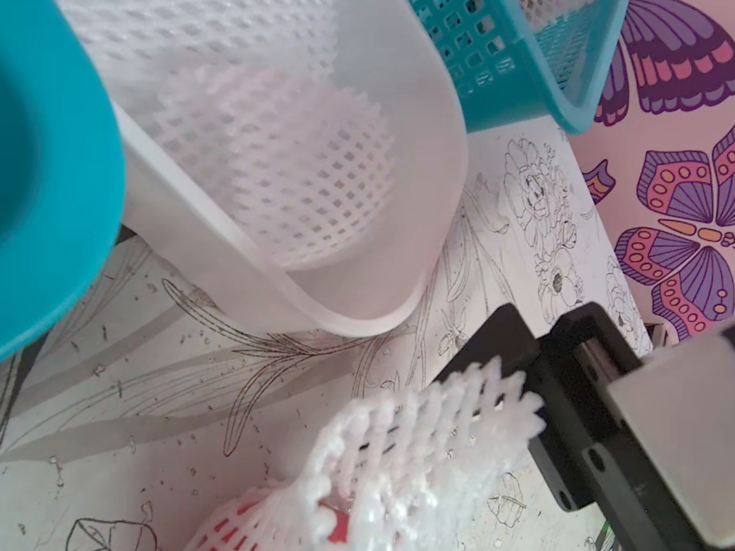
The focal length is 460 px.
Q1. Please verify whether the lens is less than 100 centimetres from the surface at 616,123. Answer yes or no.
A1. Yes

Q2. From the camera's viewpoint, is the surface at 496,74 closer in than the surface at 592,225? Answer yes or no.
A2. Yes

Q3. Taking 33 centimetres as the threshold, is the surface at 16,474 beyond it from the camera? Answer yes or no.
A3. No

